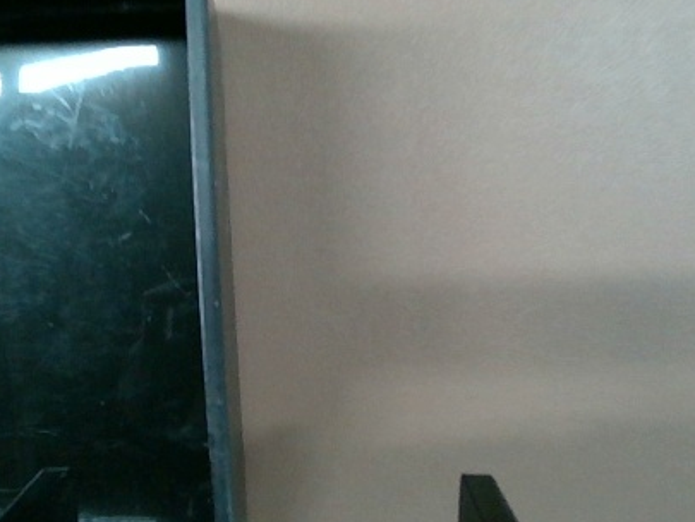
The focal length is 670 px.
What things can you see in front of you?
A dark glossy panel with a frame, a pale wall-like surface and dark gripper tips

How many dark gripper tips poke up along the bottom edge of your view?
Two

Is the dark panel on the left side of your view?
Yes, it is

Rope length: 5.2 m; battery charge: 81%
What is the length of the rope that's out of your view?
5.2 m

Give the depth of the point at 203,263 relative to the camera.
12.4 centimetres

